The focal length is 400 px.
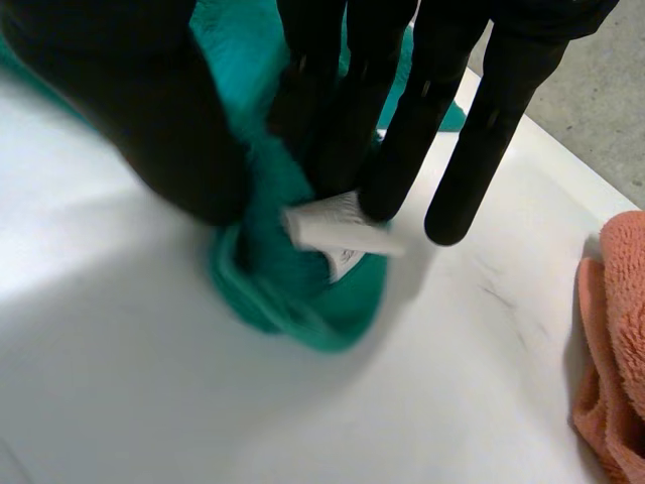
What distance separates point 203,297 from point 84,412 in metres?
0.036

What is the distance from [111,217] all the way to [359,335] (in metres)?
0.078

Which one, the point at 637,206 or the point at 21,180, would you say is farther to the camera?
the point at 637,206

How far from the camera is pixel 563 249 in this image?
237mm

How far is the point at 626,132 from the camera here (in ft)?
1.411

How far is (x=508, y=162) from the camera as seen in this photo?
0.991 ft

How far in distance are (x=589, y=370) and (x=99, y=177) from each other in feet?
0.635

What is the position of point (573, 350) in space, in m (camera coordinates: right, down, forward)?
(0.111, 0.048, 0.171)

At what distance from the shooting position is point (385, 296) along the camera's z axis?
0.137 metres

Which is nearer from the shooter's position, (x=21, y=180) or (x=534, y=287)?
(x=21, y=180)

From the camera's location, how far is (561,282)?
20.7 centimetres

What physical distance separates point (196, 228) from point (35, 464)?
2.55 inches

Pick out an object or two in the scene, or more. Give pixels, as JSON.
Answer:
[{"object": "white label", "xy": [333, 227]}]

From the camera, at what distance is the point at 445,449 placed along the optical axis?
0.110 m

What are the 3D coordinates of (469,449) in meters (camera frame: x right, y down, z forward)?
(0.043, 0.061, 0.114)

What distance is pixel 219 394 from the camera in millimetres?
91

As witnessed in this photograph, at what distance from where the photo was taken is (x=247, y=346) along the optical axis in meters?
0.101

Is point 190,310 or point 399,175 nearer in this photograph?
point 190,310
